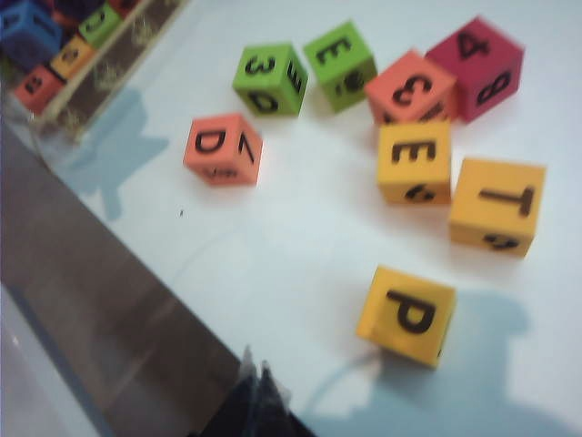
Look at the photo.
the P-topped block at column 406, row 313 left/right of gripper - Right
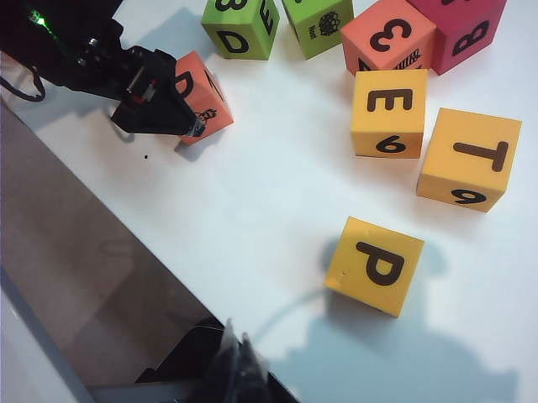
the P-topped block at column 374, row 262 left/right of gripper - Right
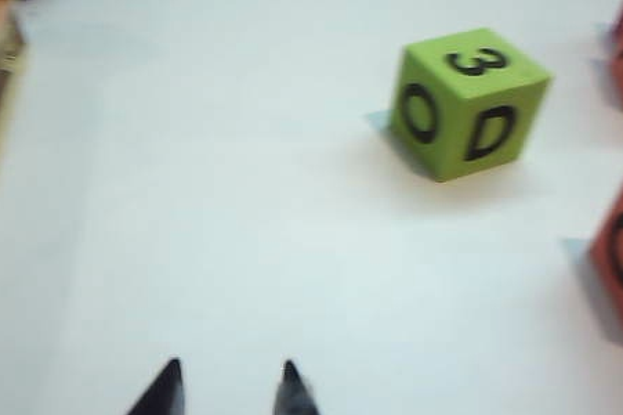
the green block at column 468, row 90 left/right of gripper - Right
